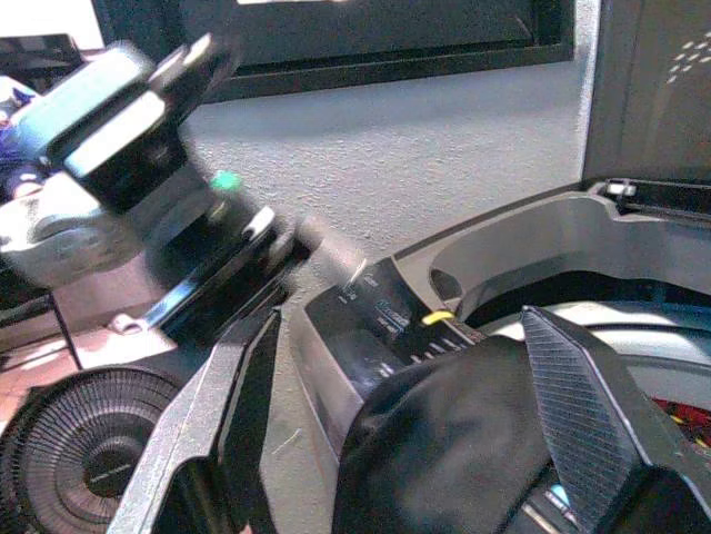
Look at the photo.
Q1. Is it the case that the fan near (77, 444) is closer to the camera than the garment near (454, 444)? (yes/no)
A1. No

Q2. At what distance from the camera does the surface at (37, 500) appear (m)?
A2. Approximately 0.638 m

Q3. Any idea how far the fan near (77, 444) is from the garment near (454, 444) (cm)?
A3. Approximately 67.3 cm

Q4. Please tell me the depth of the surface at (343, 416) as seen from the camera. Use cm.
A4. Approximately 28.0 cm

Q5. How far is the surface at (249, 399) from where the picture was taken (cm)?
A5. Approximately 8.2 cm

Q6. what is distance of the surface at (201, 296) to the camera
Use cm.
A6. Approximately 19.6 cm

